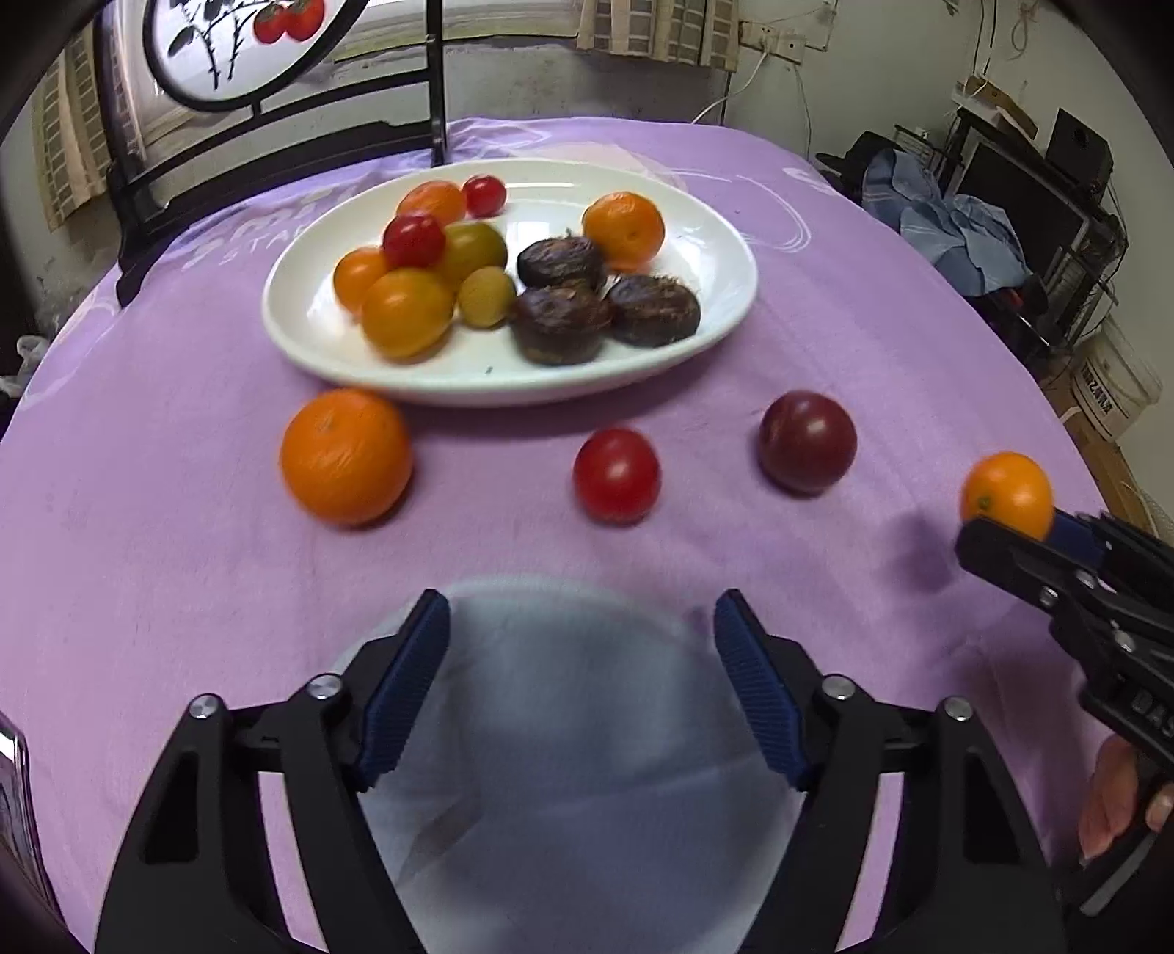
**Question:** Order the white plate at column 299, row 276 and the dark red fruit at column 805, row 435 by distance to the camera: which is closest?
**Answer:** the dark red fruit

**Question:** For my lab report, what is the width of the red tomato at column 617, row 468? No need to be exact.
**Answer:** 3 cm

